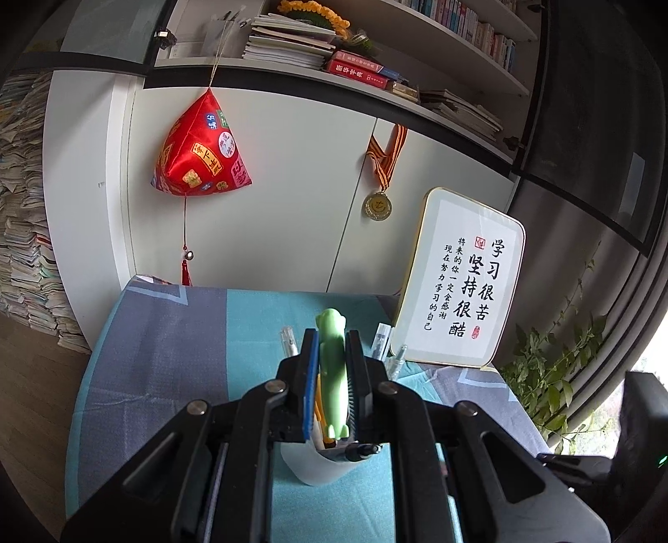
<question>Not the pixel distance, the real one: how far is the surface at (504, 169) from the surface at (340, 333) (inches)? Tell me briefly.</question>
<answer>Around 32.3 inches.</answer>
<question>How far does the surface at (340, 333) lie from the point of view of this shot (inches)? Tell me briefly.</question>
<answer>Close to 4.9 inches.</answer>
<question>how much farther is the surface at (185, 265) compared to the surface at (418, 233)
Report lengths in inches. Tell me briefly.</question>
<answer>4.3 inches behind.</answer>
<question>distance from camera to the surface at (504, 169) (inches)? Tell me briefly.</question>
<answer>Depth: 25.0 inches.</answer>
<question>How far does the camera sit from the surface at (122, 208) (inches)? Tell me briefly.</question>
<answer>The camera is 16.2 inches from the surface at (122, 208).</answer>
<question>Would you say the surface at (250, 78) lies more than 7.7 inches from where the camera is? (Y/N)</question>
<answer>Y</answer>
